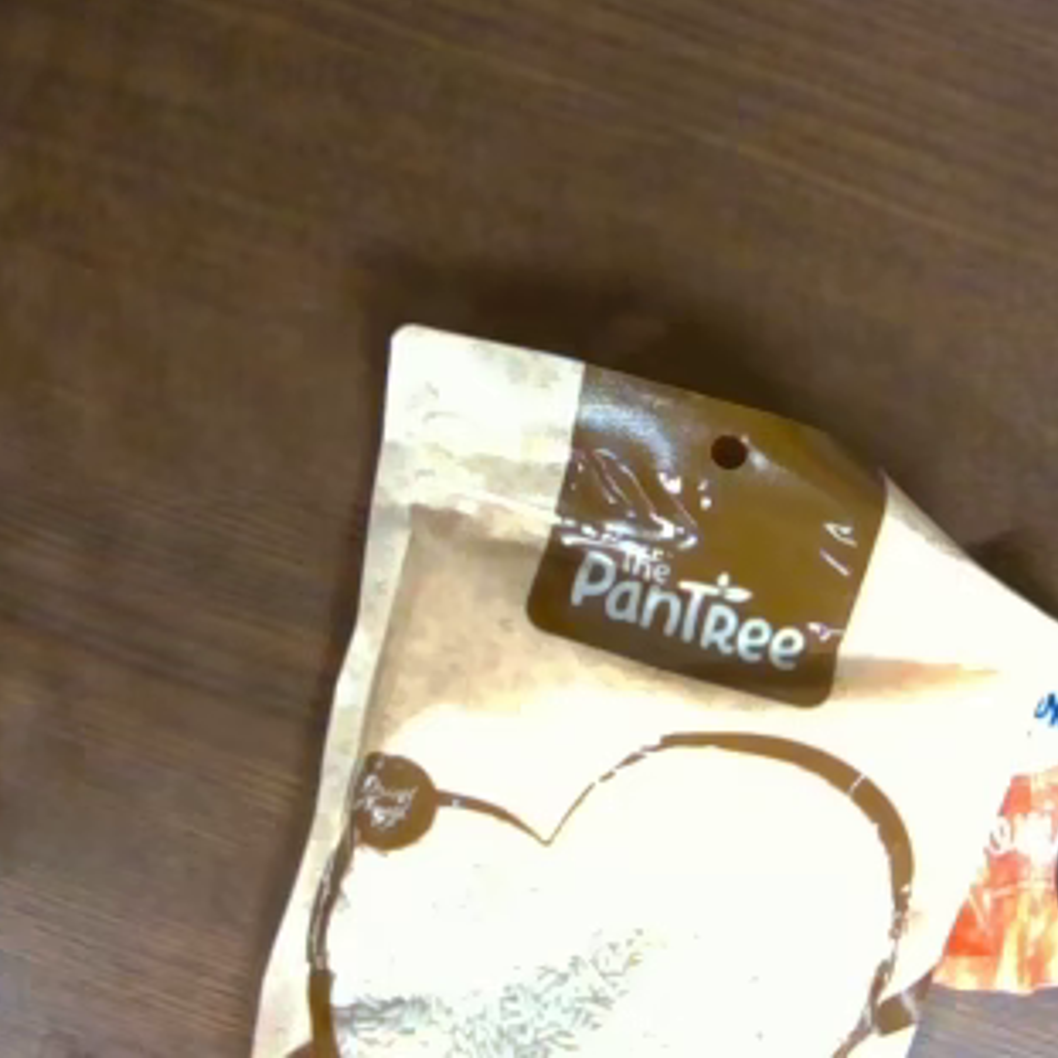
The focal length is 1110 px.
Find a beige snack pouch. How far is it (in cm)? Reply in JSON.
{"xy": [692, 678], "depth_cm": 24.5}
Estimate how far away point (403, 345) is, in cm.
25.7
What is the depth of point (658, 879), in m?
0.252
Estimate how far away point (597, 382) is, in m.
0.246
